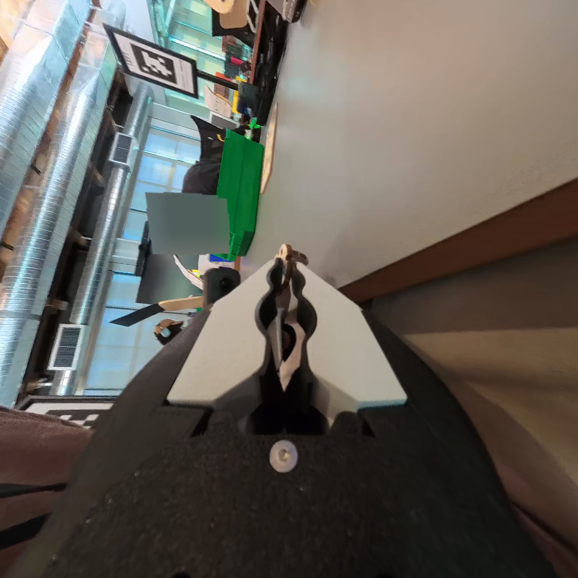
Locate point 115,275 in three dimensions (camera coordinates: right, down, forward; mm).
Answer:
(-3569, -282, 4996)

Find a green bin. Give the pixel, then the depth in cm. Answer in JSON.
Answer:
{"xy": [242, 191], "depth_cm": 61.6}

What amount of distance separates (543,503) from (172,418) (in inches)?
5.51

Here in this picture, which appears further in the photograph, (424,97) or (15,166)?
(15,166)

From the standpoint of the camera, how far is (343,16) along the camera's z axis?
208 mm

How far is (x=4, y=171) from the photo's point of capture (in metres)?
2.370

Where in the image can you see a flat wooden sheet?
(270, 150)

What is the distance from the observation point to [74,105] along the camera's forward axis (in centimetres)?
331.7

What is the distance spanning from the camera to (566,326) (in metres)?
0.094

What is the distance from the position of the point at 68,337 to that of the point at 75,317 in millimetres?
358

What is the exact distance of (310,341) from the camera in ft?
0.268

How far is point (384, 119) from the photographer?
12.9 centimetres

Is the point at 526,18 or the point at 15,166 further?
the point at 15,166

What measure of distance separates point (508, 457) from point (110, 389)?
5.884m

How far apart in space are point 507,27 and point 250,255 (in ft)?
1.959

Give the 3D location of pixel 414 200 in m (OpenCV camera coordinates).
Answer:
(0.052, -0.037, 0.100)

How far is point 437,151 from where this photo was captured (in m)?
0.092

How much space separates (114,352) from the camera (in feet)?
15.368

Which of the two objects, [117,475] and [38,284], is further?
[38,284]
